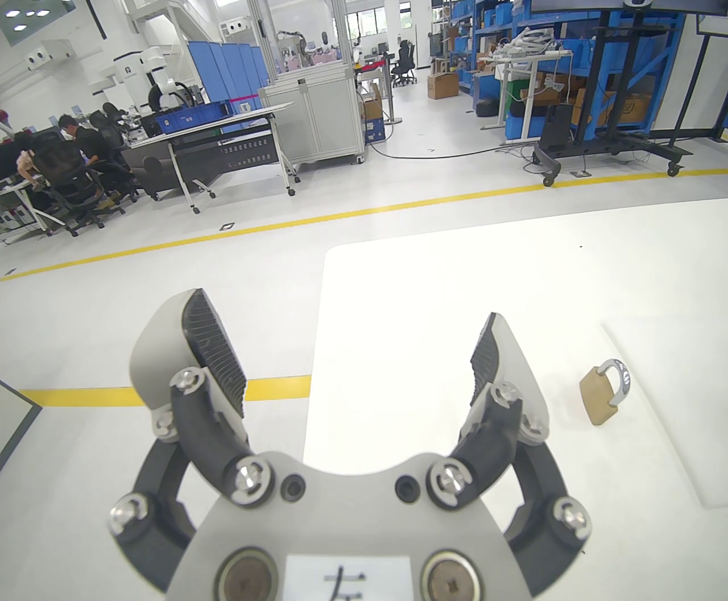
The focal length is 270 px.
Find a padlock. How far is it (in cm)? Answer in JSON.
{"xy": [604, 392], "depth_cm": 23.0}
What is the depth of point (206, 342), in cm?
9.6
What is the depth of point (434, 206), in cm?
195.0
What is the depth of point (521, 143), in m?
2.55
